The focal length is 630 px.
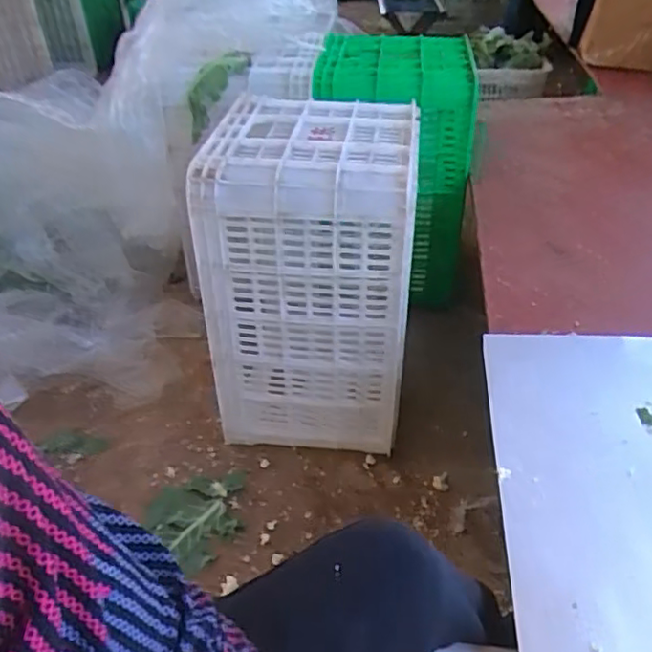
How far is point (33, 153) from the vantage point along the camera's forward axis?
4.138 feet

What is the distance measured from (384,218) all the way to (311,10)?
0.666 meters

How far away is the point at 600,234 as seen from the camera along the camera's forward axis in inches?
40.63

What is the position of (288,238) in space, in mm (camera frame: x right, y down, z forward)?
(-49, -114, 830)

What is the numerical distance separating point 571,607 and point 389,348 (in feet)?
1.486

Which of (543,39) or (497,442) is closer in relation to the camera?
(497,442)

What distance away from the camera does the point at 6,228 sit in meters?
1.282

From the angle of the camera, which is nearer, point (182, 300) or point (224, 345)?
point (224, 345)

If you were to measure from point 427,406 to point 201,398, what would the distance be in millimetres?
427

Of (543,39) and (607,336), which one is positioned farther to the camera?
(543,39)

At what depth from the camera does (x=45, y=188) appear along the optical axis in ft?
4.161

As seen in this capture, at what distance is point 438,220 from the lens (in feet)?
4.172

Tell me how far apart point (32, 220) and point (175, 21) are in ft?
1.662

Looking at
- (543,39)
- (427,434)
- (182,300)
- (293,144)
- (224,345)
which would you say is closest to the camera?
(293,144)

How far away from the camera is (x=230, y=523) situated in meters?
0.980

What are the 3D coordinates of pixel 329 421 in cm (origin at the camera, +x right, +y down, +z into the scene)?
(0.5, 15.2, 101.6)

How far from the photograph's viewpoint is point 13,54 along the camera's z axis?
238.7 centimetres

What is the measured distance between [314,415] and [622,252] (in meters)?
0.547

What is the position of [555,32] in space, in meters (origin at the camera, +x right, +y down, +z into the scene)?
(0.751, -0.958, 2.075)

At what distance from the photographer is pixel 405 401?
1.176m

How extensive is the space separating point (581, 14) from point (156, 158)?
5.227 feet

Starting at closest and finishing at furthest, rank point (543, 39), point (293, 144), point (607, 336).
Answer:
point (607, 336) < point (293, 144) < point (543, 39)

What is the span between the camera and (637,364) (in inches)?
29.14
